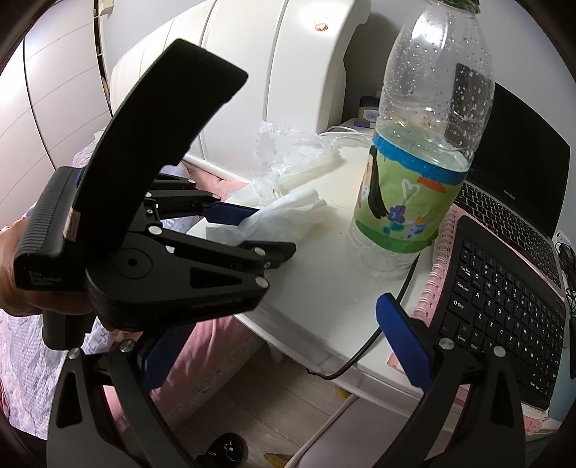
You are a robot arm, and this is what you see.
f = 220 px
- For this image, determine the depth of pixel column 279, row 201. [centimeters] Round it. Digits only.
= 18
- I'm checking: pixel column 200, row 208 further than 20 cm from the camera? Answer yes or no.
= No.
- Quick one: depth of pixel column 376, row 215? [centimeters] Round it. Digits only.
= 13
